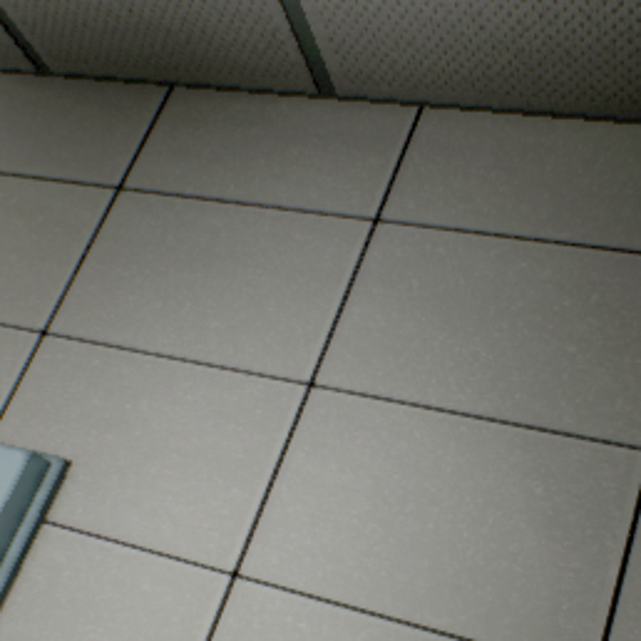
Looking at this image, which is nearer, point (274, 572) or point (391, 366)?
point (274, 572)

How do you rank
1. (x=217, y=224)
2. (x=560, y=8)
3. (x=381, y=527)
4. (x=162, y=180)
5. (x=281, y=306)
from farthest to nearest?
(x=162, y=180)
(x=217, y=224)
(x=281, y=306)
(x=560, y=8)
(x=381, y=527)

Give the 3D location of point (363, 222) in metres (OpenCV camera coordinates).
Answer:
(0.13, -0.23, 2.17)

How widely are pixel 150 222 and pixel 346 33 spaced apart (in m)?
0.73

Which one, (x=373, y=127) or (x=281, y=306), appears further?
(x=373, y=127)

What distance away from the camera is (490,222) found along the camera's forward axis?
2036mm

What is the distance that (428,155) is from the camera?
2.22 m

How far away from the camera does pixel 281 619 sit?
64.7 inches

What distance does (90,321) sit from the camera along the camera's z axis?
7.55ft

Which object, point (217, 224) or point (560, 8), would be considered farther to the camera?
point (217, 224)

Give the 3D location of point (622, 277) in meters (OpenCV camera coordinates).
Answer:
(0.70, -0.10, 1.82)

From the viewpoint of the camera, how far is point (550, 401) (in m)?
1.71

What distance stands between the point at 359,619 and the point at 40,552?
825 mm

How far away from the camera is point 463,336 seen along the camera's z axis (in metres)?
1.88

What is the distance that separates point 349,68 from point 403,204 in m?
0.40

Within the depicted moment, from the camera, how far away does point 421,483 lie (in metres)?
1.71

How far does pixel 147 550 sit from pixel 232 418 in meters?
0.37

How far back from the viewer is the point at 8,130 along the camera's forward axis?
112 inches

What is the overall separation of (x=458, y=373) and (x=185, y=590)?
0.79m

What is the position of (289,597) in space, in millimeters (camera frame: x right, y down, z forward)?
(-69, 600, 1665)

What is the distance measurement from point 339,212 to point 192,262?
1.37 feet

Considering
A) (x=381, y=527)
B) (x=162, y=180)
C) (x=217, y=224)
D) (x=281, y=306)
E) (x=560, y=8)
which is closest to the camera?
(x=381, y=527)

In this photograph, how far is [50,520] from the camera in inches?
78.3
